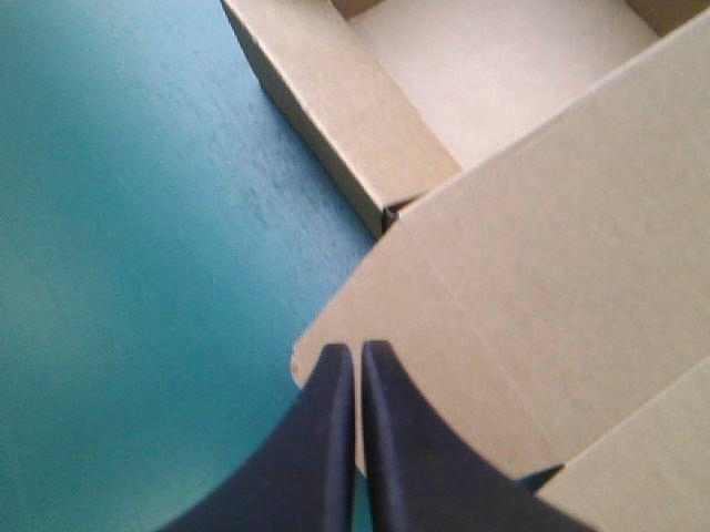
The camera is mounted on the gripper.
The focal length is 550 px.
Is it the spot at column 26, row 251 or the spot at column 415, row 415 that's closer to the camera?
spot at column 415, row 415
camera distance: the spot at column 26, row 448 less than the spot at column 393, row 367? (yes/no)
No.
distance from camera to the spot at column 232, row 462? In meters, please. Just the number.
0.359
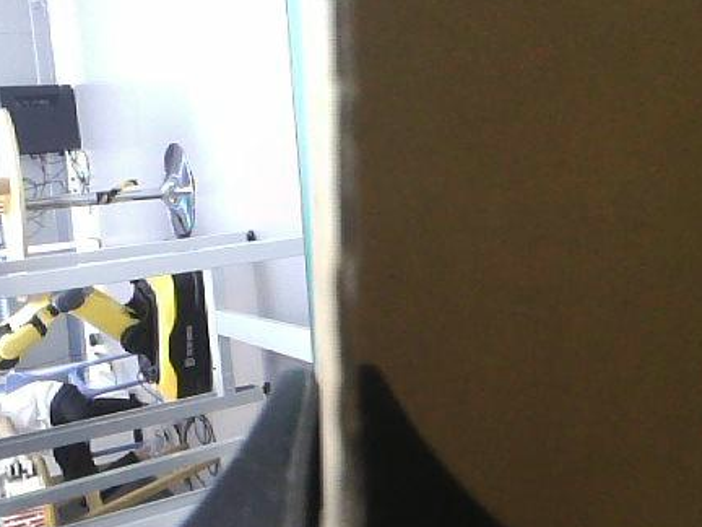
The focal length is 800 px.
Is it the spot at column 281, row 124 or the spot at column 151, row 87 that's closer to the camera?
spot at column 281, row 124
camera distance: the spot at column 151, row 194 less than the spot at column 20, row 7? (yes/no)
Yes.
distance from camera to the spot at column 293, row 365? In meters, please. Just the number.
2.562
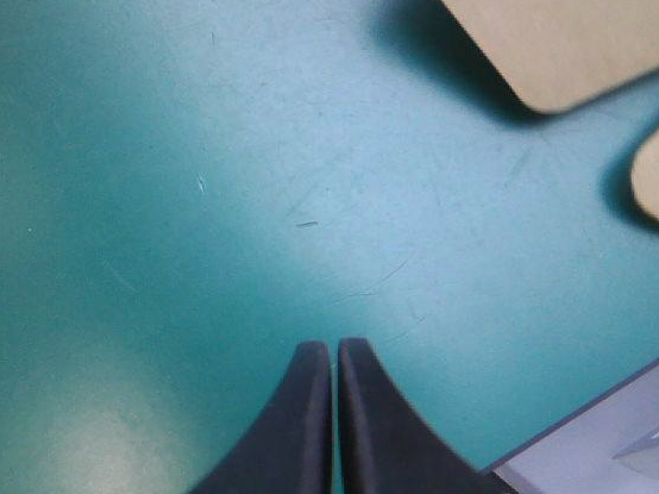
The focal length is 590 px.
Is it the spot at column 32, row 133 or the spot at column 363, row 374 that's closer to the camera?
spot at column 363, row 374
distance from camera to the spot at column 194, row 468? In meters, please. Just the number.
0.252
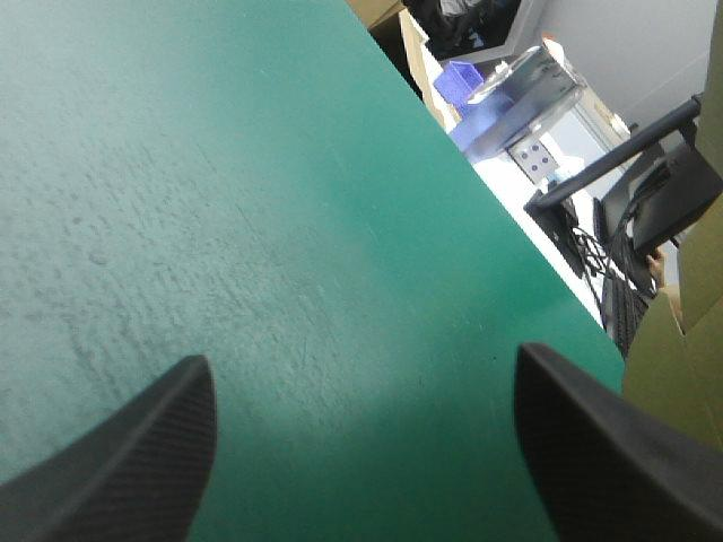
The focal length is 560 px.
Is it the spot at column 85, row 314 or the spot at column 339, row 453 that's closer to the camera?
spot at column 85, row 314
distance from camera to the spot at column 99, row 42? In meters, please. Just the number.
0.397
